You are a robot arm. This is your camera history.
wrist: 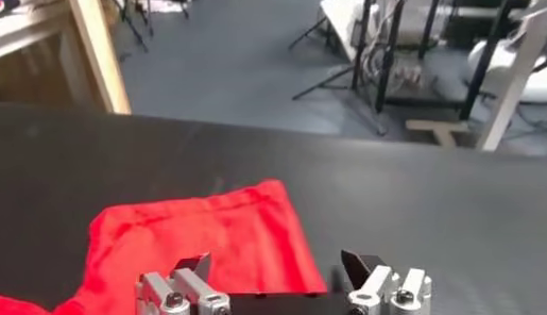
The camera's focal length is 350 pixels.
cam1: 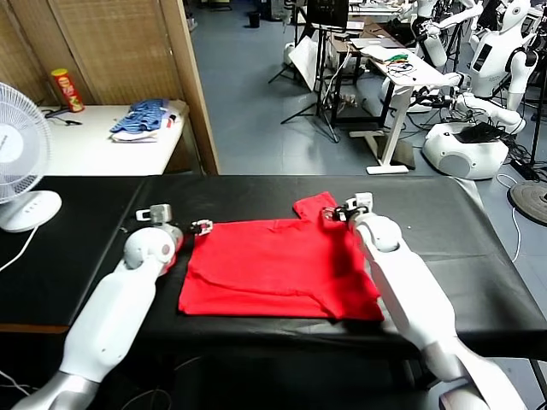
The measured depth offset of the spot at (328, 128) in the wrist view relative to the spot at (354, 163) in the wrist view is 1.6 metres.
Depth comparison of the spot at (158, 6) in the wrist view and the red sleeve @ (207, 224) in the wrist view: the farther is the spot at (158, 6) in the wrist view.
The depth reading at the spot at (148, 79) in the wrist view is 2.5 metres.
